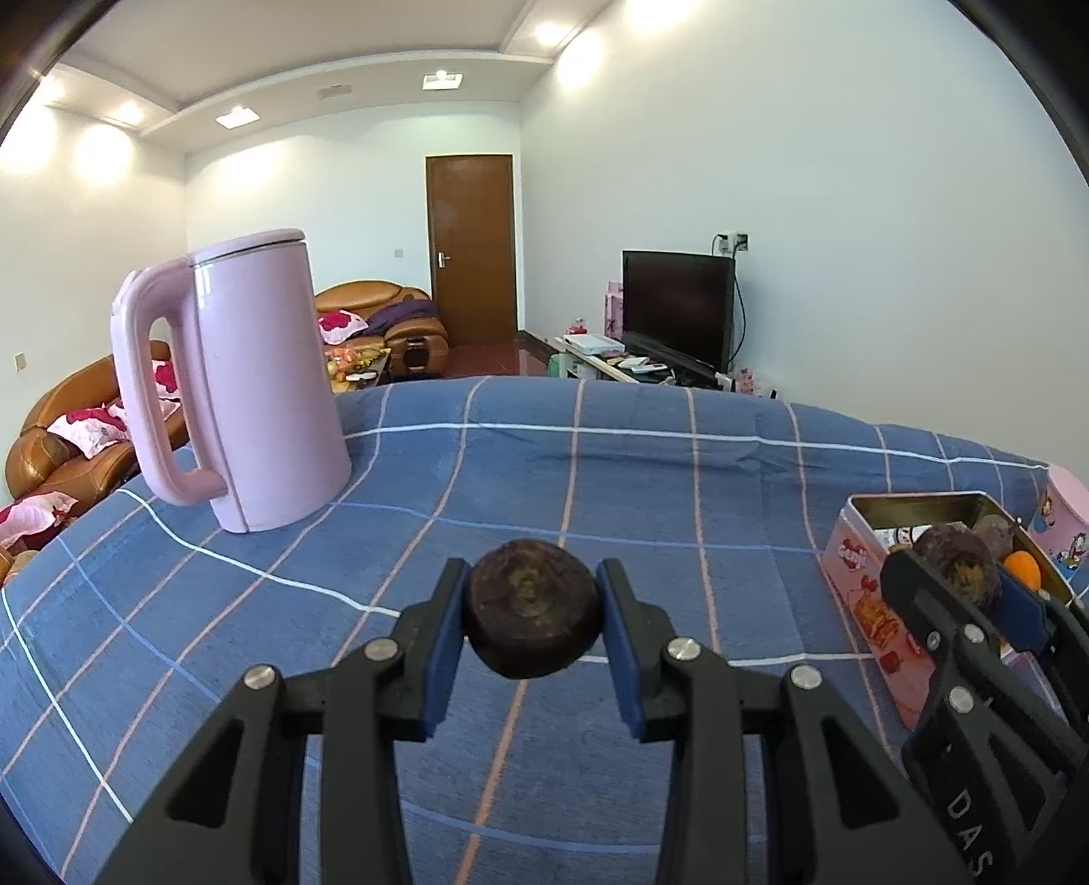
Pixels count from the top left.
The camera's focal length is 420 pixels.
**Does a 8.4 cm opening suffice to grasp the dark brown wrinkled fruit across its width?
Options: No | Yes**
Yes

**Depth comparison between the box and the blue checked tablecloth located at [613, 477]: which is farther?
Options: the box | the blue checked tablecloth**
the blue checked tablecloth

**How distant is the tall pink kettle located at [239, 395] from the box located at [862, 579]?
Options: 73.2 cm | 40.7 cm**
40.7 cm

